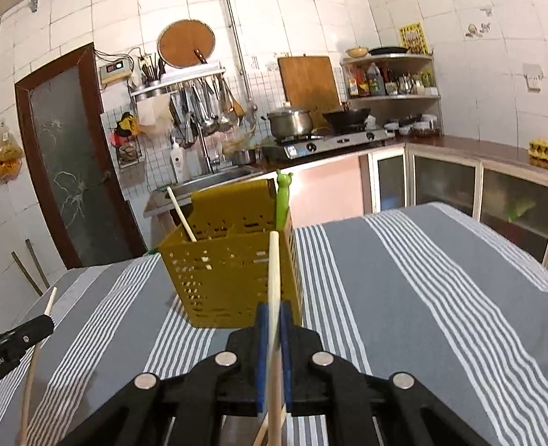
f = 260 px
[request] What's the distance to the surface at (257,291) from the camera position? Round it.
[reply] approximately 0.29 m
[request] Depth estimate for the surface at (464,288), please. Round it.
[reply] approximately 0.27 m
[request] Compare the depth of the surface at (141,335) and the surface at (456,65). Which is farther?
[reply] the surface at (456,65)
